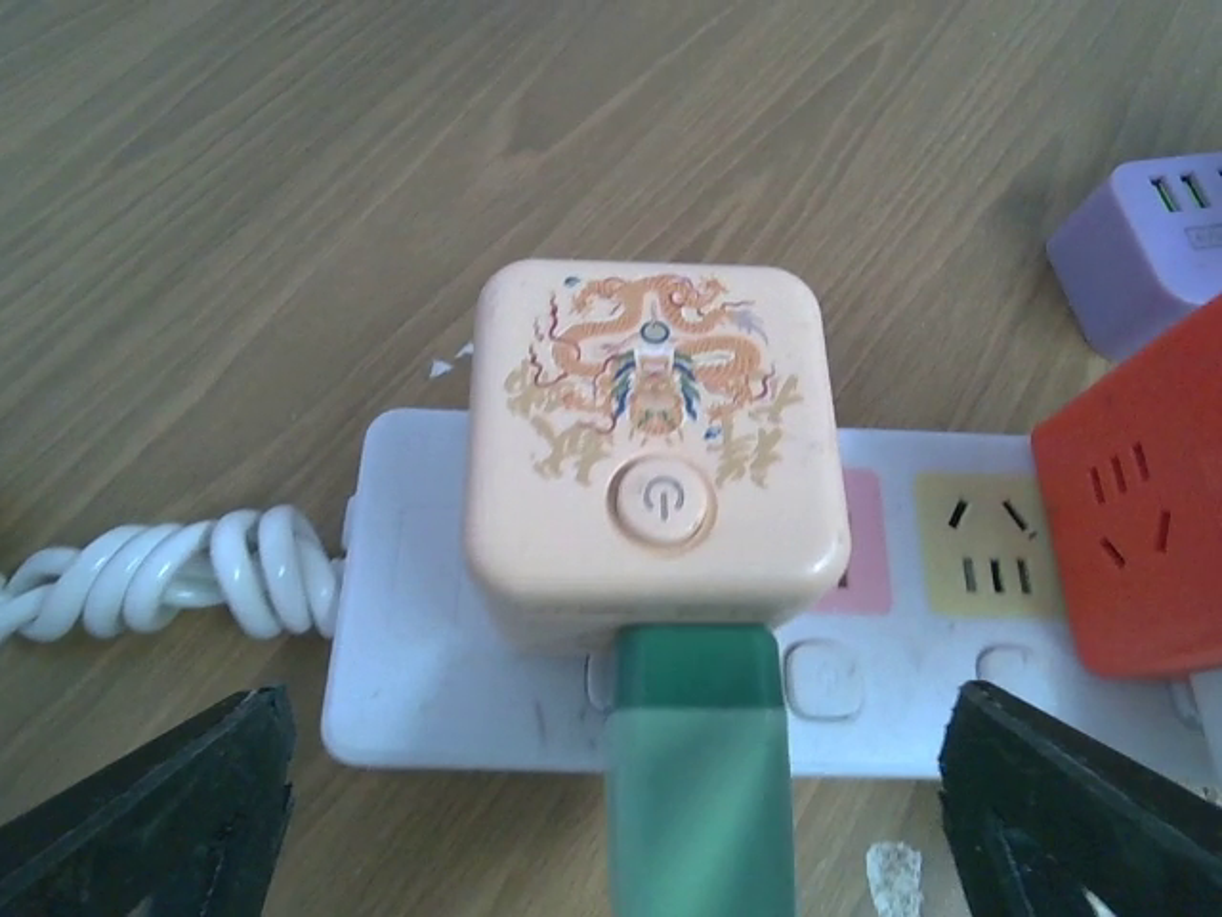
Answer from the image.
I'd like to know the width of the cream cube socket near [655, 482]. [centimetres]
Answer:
I'd put it at 5 centimetres.
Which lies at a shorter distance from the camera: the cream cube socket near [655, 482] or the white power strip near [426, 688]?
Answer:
The closer one is the cream cube socket.
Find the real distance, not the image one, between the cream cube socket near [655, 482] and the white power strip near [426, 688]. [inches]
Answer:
Straight line: 3 inches.
